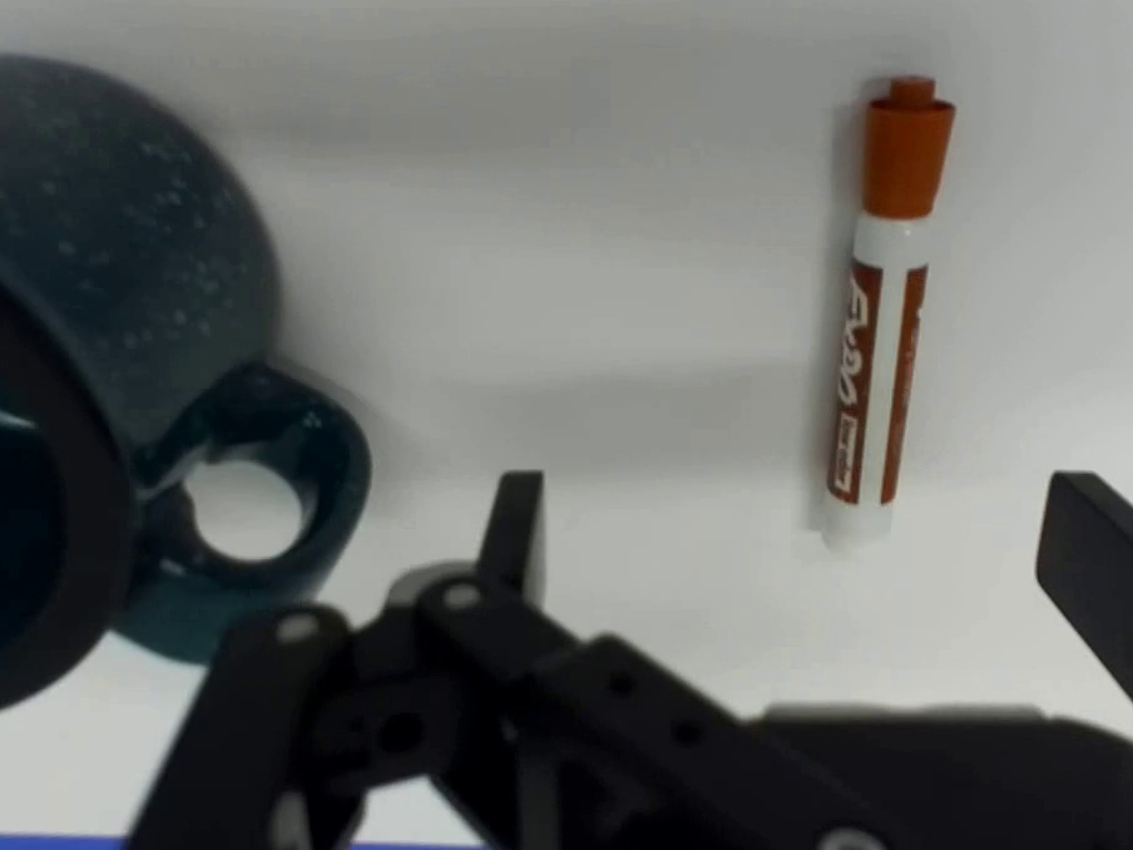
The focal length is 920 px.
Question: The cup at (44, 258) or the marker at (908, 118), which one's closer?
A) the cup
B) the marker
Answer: A

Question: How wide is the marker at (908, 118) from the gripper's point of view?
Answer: 17 millimetres.

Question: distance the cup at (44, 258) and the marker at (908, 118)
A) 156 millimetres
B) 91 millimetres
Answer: A

